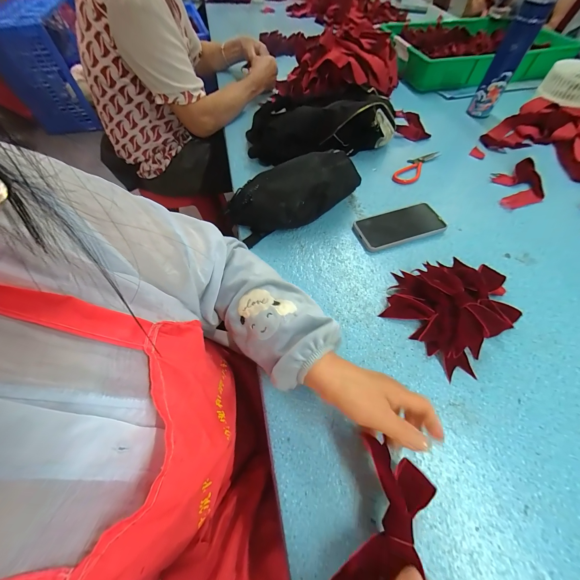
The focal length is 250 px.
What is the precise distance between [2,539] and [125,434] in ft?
0.218

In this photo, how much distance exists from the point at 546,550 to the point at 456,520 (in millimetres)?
86

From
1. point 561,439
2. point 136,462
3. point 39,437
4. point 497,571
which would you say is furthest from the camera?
point 561,439

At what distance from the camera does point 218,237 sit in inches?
12.57

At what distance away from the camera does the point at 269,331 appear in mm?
285

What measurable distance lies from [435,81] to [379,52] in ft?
0.721

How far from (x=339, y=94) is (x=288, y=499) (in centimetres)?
75.1

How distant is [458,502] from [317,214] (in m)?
0.424

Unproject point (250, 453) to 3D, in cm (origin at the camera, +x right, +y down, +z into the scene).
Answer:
(-6.3, 26.2, 40.3)

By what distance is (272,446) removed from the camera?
30.2cm

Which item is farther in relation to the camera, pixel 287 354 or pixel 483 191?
pixel 483 191

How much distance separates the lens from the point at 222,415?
31.2cm

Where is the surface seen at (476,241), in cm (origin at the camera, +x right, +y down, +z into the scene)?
(34.4, -9.0, 46.5)

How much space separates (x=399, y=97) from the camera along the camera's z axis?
80.5 cm

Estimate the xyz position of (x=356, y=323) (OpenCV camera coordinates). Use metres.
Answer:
(0.102, 0.051, 0.385)

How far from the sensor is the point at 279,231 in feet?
1.589

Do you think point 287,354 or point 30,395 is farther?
point 287,354

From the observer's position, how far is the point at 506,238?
46.4cm

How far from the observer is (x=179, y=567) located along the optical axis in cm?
31.3

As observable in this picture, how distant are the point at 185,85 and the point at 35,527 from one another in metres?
0.750

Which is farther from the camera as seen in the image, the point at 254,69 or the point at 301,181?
the point at 254,69

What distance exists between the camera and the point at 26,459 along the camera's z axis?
0.143 meters

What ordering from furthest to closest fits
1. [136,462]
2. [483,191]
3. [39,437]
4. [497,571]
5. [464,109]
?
[464,109], [483,191], [497,571], [136,462], [39,437]
